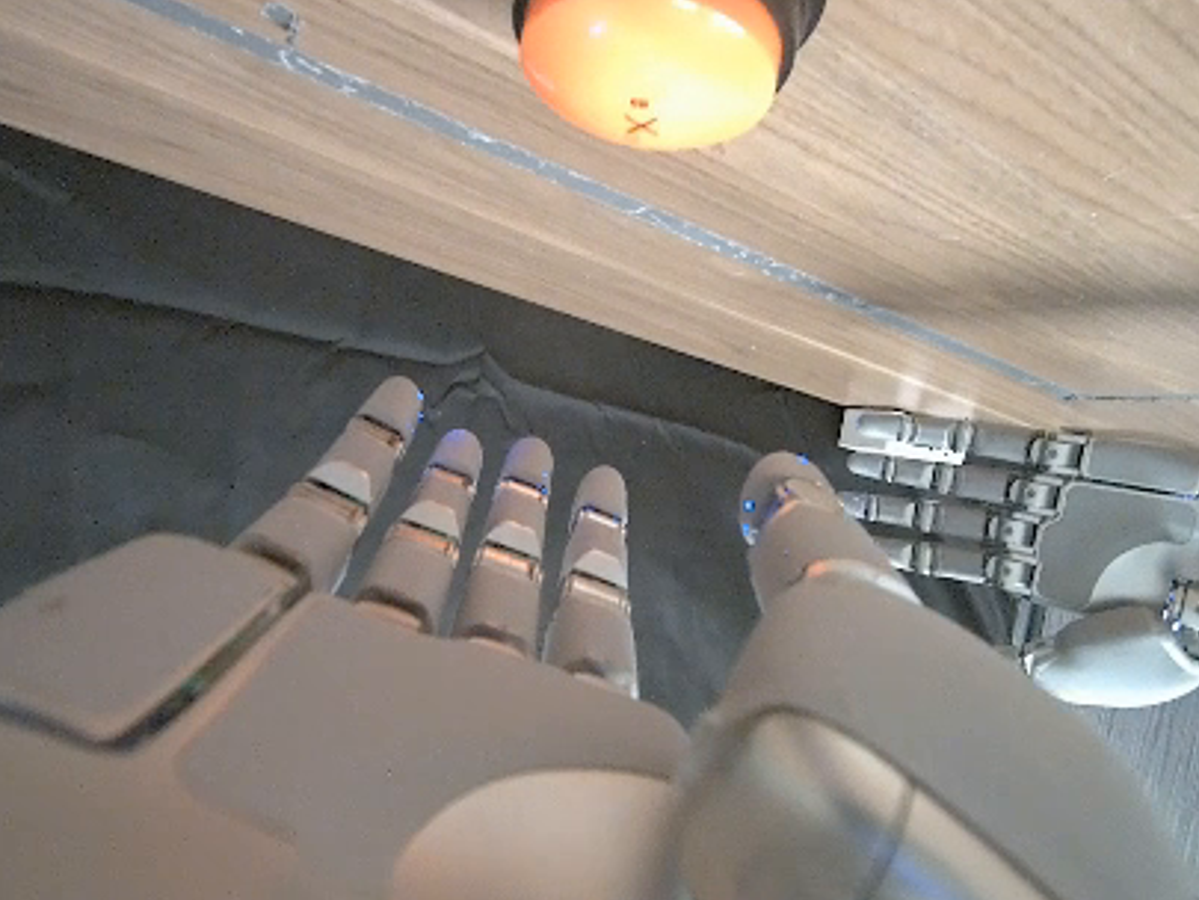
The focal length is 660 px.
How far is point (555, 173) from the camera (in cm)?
32.8
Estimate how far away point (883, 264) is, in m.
0.35
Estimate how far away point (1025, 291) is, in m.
0.34
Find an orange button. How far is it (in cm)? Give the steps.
Position in the image: (649, 34)
Edges: (522, 31), (777, 68)
Span in pixels = √((777 - 522)² + (68 - 31)²) = 258 px
Actual span ≈ 6.4 cm
Distance = focal length × actual span / span in pixels = 660 × 6.4 / 258 = 16.4 cm
